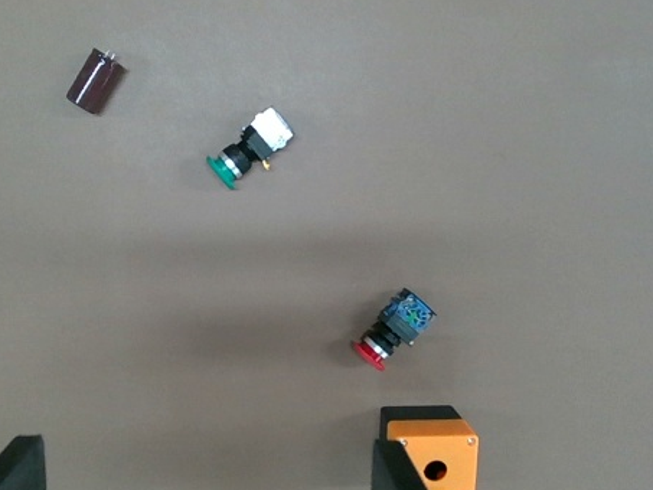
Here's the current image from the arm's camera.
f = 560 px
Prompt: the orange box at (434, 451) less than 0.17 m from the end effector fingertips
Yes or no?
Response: no

